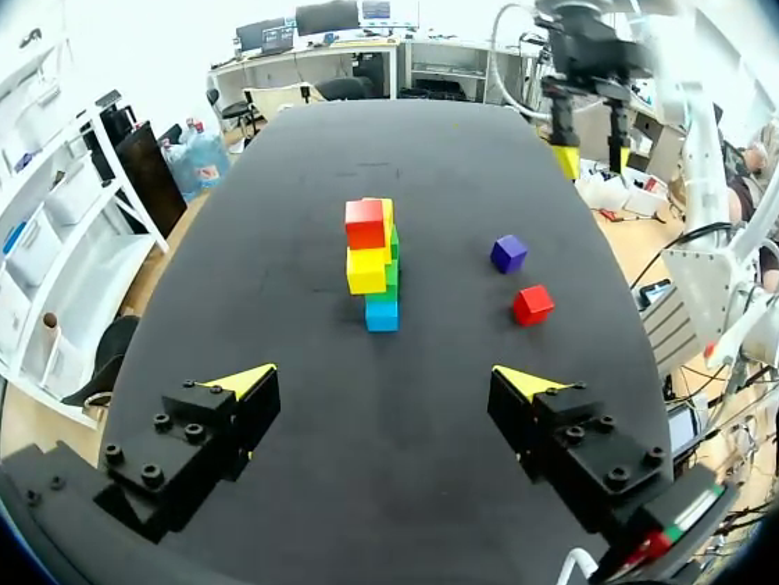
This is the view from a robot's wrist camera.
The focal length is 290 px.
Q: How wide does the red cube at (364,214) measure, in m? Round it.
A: About 0.03 m, judging by the image.
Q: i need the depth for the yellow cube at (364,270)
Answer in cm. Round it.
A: The camera is 23 cm from the yellow cube at (364,270).
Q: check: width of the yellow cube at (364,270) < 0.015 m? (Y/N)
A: N
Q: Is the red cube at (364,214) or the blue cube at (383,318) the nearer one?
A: The red cube is nearer the lens.
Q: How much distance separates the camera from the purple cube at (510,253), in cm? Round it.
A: About 31 cm from the camera.
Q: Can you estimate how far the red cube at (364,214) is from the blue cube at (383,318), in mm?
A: Somewhere around 104 mm.
